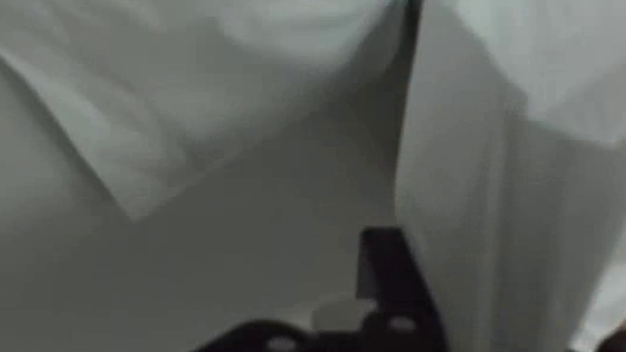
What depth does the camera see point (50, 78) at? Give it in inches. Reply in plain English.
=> In camera coordinates, point (50, 78) has a depth of 14.2 inches.
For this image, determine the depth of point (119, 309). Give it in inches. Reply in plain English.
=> The z-distance from the camera to point (119, 309) is 16.2 inches.
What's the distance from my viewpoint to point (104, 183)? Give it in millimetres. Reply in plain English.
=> Along the camera's viewing axis, point (104, 183) is 382 millimetres out.
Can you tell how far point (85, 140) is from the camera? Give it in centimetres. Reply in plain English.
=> The depth of point (85, 140) is 37.0 centimetres.
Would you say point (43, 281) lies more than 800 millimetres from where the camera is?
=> nope
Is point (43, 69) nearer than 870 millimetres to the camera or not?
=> yep
